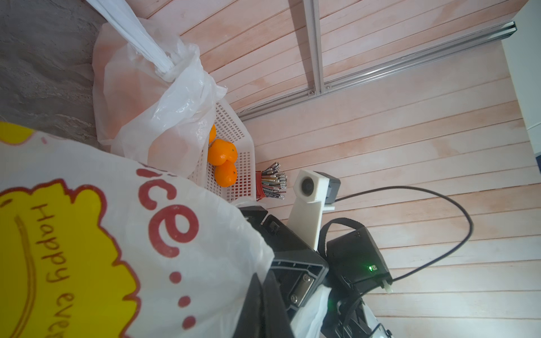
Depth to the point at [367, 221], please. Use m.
0.681 m.
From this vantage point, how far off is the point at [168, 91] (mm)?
238 mm.
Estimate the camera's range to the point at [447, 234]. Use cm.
61.2 cm.
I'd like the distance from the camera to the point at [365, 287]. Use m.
0.225 m.
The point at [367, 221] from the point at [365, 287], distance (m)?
0.520 m.
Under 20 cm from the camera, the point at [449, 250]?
No.
